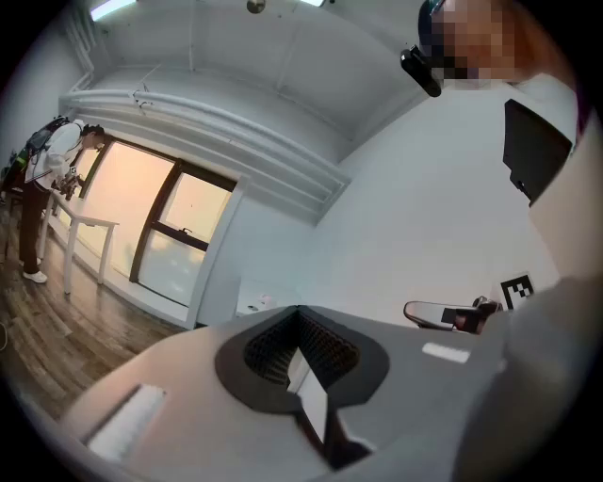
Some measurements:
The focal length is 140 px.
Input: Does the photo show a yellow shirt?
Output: Nope
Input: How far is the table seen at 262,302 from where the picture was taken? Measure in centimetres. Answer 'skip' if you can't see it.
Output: 88 cm
